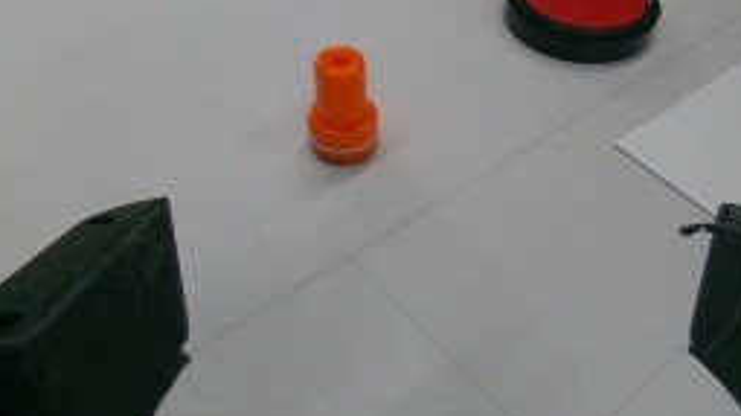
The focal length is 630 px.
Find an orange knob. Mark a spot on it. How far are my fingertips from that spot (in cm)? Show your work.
Where the fingertips would meet: pixel (426, 266), depth ≈ 10.8 cm
Orange knob: pixel (341, 112), depth ≈ 21.9 cm
Ahead = object depth − fingertip depth = 21.9 − 10.8 = 11.1 cm
Right of the fingertips ≈ -2.4 cm
Down from the fingertips ≈ -5.8 cm
Distance = √(ahead² + right² + down²) = √(11.1² + (-2.4)² + (-5.8)²) = 12.8 cm
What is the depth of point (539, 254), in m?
0.21
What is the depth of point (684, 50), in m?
0.28
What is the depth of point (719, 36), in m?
0.29
